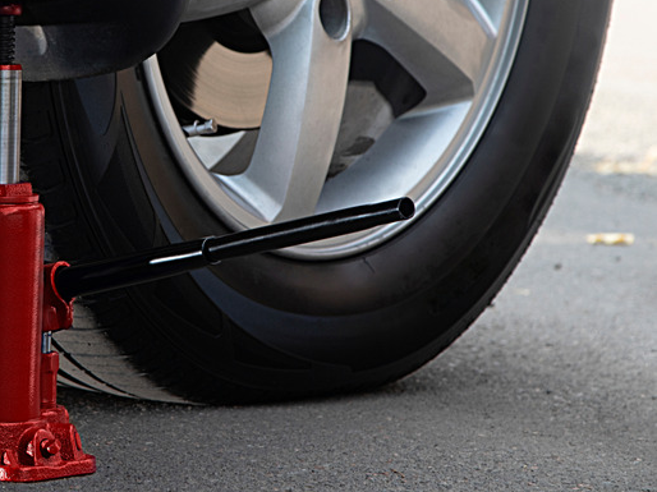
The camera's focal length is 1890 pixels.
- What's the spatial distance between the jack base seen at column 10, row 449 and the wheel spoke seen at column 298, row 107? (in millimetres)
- 378 mm.
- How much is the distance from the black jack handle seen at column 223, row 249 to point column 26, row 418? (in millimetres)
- 154 mm.
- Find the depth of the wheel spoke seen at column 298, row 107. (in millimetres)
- 1367 mm.
